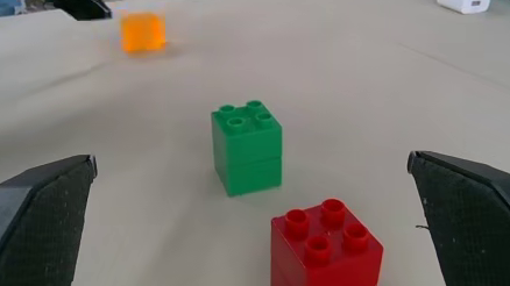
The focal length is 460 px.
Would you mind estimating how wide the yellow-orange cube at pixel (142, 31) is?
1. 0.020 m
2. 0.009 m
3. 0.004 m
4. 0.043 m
4

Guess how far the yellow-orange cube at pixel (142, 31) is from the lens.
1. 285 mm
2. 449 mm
2

